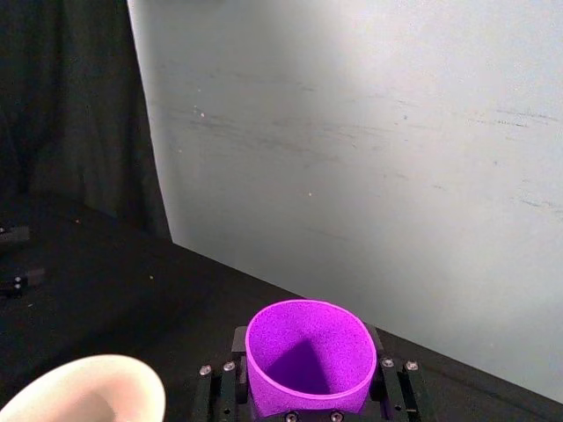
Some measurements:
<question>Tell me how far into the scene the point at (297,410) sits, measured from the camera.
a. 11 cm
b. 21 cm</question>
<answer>a</answer>
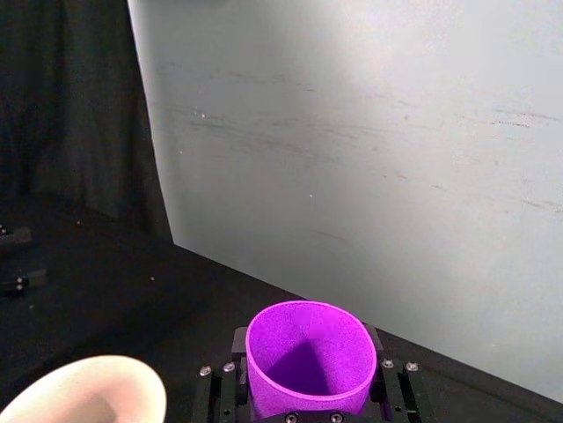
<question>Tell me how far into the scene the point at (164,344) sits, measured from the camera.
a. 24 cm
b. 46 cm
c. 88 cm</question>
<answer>b</answer>
